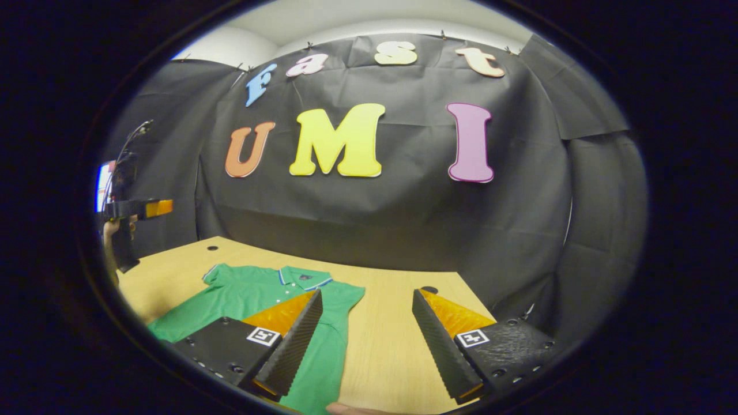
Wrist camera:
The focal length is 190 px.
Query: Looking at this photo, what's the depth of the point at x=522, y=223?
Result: 46.4 centimeters
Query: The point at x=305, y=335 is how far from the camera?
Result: 8.7 centimeters
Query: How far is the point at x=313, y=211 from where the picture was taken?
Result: 59.6 centimeters
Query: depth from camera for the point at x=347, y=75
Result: 57.1 centimeters
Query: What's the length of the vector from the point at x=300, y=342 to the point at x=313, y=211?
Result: 54.8 centimeters
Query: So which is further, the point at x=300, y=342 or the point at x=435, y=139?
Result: The point at x=435, y=139
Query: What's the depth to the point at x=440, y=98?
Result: 49.1 centimeters
